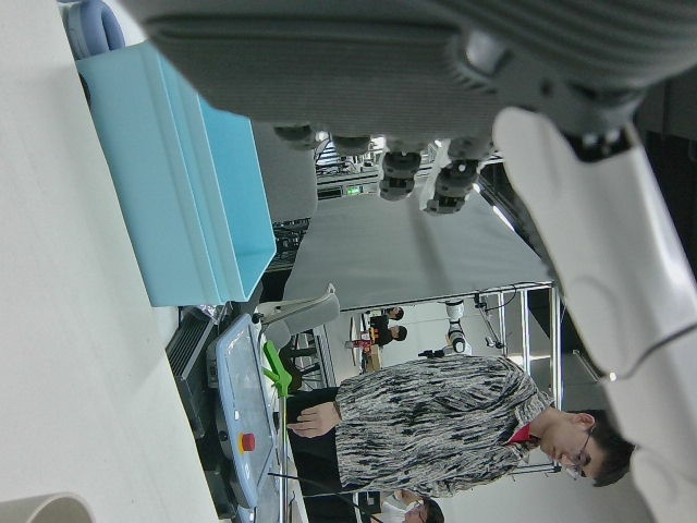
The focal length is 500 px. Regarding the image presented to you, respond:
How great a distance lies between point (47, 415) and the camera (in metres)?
0.431

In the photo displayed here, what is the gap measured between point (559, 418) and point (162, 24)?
1696 millimetres

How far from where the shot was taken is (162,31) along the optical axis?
3.40 inches

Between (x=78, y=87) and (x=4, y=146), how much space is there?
0.146 metres

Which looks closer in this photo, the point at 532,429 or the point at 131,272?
the point at 131,272

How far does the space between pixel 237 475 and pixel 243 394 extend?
0.136 meters

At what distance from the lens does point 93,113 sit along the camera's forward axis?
56.6cm

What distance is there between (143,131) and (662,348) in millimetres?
563

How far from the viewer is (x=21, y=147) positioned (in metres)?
0.442

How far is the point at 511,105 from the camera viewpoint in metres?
0.087

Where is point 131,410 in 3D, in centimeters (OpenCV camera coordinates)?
(-24.3, 16.7, 55.8)

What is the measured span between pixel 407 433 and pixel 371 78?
158.1 cm

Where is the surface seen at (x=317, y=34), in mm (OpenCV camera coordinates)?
(-5, -37, 83)

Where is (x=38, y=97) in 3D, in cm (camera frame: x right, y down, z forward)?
(-29.4, -15.3, 47.4)

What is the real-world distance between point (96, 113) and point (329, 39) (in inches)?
22.56

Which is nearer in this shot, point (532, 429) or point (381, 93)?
point (381, 93)

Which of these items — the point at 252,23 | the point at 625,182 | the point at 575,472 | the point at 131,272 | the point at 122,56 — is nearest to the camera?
the point at 252,23

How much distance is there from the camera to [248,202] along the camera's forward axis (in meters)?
0.842

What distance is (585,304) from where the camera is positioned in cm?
13.1

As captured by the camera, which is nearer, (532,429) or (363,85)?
(363,85)

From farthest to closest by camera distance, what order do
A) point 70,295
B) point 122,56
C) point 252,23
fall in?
point 122,56
point 70,295
point 252,23

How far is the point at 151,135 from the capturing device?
56.6cm

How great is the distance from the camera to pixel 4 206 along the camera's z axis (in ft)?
1.360
